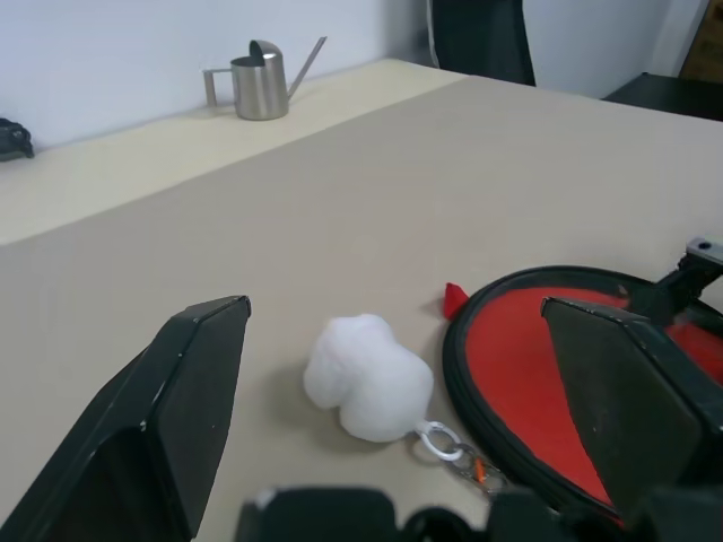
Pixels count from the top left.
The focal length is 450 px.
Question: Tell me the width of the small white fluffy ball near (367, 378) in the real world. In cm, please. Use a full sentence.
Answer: The breadth of the small white fluffy ball near (367, 378) is about 4 cm.

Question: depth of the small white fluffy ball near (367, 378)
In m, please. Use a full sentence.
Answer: From the viewpoint of this photo, the small white fluffy ball near (367, 378) is 0.21 m away.

